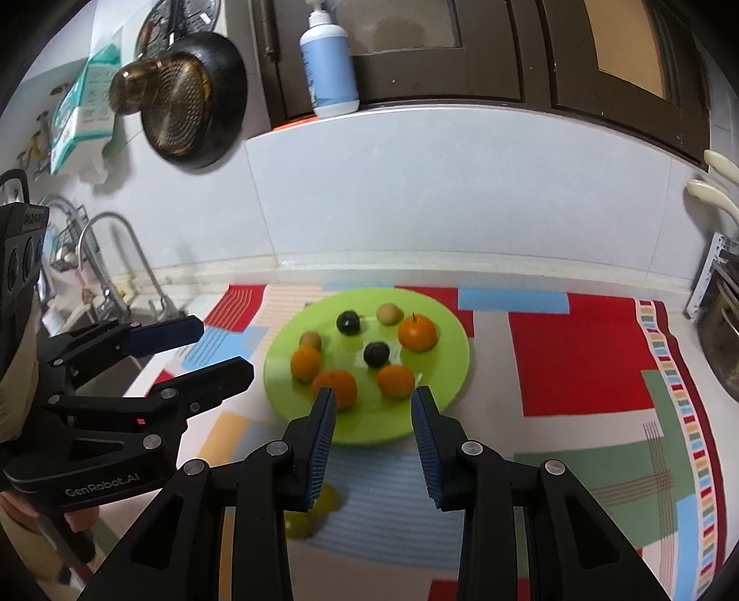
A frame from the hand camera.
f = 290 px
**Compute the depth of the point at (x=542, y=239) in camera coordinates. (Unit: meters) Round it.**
0.31

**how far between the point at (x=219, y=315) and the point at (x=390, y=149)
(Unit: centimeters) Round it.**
34

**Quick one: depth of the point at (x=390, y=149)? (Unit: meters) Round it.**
0.29

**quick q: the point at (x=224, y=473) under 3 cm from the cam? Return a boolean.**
false

